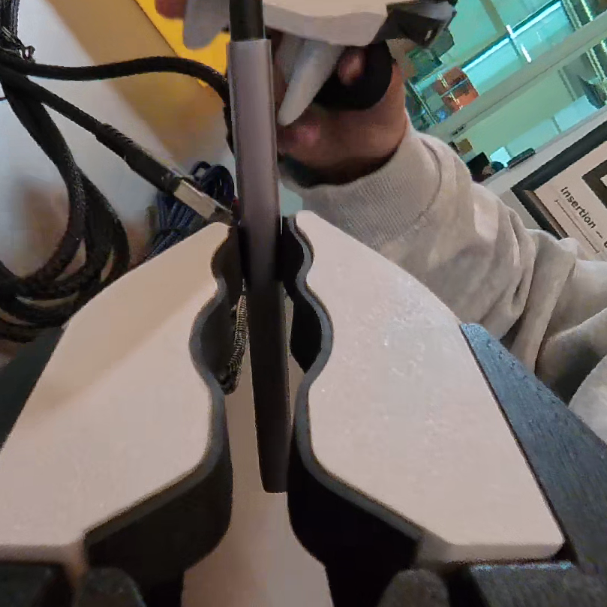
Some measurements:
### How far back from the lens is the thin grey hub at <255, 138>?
Roughly 4.5 in

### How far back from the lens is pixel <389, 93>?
Roughly 11.2 in

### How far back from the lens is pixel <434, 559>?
Roughly 2.6 in

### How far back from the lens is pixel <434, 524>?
Roughly 2.7 in

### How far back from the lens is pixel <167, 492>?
Roughly 2.7 in

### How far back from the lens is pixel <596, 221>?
Roughly 37.3 in

